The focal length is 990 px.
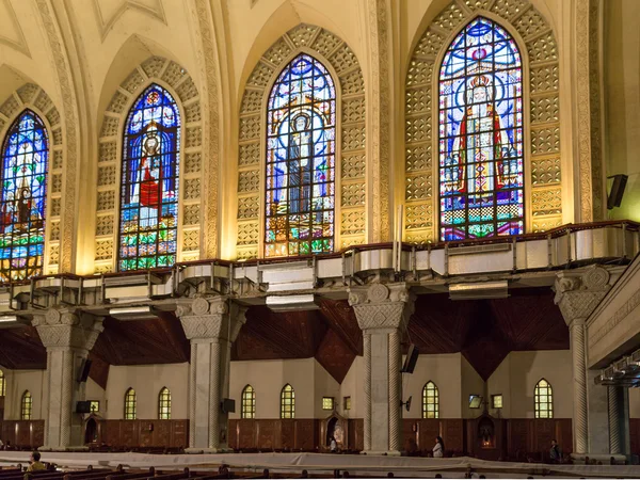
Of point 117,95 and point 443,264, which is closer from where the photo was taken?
point 443,264

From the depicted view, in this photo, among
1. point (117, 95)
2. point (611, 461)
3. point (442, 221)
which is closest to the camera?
point (611, 461)

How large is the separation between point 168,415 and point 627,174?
596 inches

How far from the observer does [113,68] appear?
28281 mm

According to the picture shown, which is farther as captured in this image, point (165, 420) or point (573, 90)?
point (165, 420)

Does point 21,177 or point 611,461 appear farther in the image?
point 21,177

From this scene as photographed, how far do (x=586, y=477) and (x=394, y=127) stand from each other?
10.9 meters

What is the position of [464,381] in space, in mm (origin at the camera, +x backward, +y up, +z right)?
(-25859, -3698, 3782)

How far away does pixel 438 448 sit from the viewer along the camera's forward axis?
23.1m

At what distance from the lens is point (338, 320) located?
25250 mm

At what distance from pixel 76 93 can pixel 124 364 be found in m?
8.28

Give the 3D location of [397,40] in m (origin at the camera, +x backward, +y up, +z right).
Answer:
(-24.48, 4.96, 1.92)

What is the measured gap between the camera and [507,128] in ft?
77.8

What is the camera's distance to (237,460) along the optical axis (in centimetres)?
1920

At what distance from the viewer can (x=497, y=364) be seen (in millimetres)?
25875

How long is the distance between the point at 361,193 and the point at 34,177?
10.7 metres

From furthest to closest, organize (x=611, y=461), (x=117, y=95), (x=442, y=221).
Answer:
1. (x=117, y=95)
2. (x=442, y=221)
3. (x=611, y=461)

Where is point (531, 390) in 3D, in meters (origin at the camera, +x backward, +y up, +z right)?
(-25.56, -3.90, 5.48)

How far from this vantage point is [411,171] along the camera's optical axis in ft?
79.8

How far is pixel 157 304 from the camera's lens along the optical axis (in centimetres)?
2553

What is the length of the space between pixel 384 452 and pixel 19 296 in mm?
11360

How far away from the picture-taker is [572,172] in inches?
869

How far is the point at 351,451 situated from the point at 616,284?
10948 millimetres
